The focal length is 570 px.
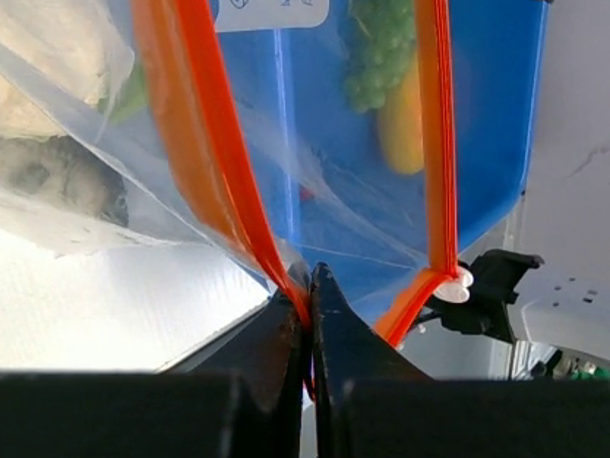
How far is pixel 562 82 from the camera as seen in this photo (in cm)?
73.6

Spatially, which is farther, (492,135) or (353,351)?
(492,135)

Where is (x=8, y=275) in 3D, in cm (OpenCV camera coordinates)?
(-16.8, 2.6, 31.9)

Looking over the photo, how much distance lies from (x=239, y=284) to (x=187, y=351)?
0.216 feet

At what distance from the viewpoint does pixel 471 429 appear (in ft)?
0.104

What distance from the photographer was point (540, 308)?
1.707 feet

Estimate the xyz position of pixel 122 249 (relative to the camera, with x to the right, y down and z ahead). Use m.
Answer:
(-0.119, 0.012, 0.368)

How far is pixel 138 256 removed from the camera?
0.381 m

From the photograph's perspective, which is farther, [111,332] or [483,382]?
[111,332]

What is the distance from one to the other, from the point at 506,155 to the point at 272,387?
1.622 ft

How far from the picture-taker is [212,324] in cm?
45.7

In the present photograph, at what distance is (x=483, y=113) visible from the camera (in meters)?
0.515

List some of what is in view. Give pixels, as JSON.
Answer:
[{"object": "zipper", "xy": [186, 69]}]

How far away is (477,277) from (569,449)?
56.8 centimetres

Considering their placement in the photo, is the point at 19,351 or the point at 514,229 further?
the point at 514,229

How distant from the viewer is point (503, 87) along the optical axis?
49.4cm

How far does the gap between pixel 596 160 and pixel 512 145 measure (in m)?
0.317

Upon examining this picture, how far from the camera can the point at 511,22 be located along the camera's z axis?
1.515ft
